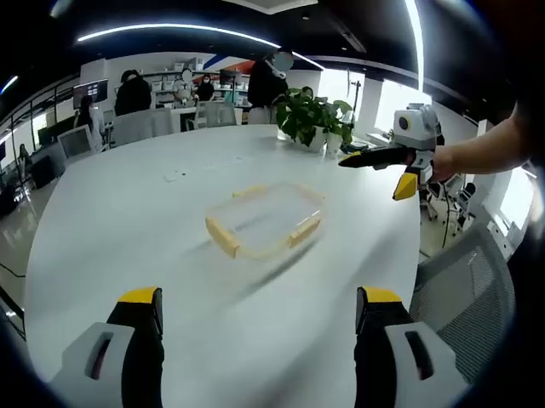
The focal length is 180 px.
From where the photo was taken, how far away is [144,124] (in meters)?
1.028

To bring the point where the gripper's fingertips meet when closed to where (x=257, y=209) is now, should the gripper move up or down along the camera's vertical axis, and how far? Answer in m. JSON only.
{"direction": "up", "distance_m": 0.044}

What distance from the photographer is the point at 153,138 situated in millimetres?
813

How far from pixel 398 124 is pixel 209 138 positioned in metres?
0.818

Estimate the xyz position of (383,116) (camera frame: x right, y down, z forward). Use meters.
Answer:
(3.571, -2.778, 4.183)

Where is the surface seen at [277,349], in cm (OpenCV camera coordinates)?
(1.1, 15.8, 15.1)

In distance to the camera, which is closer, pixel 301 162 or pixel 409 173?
pixel 409 173

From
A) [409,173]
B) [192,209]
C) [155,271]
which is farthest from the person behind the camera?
[192,209]

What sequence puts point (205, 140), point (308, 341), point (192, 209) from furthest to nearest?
point (205, 140) > point (192, 209) > point (308, 341)

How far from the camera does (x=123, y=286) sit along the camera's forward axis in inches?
6.89

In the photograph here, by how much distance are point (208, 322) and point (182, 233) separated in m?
0.165

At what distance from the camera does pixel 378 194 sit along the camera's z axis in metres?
0.520

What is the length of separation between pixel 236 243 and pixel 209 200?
21.6 cm

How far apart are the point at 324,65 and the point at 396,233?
6440 mm

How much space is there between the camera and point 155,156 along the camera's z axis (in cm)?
58.1

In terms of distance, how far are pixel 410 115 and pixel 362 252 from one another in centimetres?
26.3

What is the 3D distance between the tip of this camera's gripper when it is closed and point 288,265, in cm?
14.3

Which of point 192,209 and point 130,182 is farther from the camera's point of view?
point 130,182

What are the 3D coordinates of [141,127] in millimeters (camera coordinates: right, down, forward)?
(-948, -590, 1020)

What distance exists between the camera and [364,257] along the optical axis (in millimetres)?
281

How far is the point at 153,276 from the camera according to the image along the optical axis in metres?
0.203

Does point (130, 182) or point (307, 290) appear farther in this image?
point (130, 182)

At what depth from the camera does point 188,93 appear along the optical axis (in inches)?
147.23

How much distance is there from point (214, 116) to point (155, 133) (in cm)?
135.6

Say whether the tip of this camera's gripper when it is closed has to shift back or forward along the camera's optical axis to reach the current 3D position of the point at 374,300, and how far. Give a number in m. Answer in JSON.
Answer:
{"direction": "back", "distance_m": 0.042}

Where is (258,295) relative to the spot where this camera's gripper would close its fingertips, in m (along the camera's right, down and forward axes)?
(-0.009, 0.064, 0.087)

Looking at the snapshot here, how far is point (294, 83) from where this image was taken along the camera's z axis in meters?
5.381
